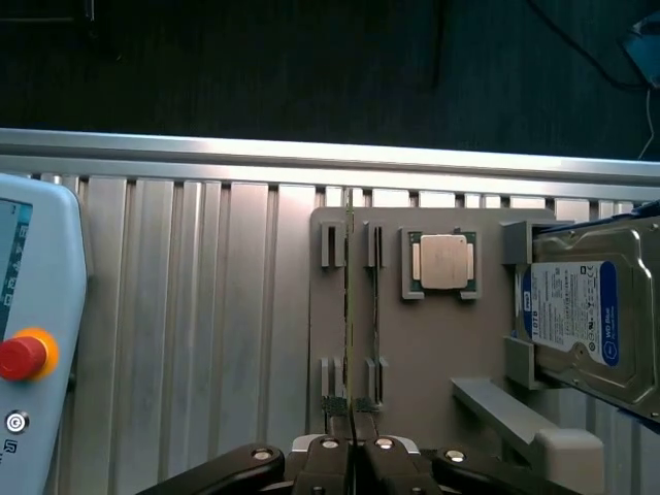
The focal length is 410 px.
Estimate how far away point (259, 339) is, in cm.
33.6
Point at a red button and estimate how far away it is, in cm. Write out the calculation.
Pixel: (24, 355)
Edges: (23, 337), (23, 378)
Span in pixels = 378 - 337 = 41 px
True span ≈ 2.8 cm
Depth = focal length · true span / span in pixels = 410 · 2.8 / 41 = 28.0 cm
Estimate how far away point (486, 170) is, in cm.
35.2
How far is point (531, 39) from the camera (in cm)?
125.8
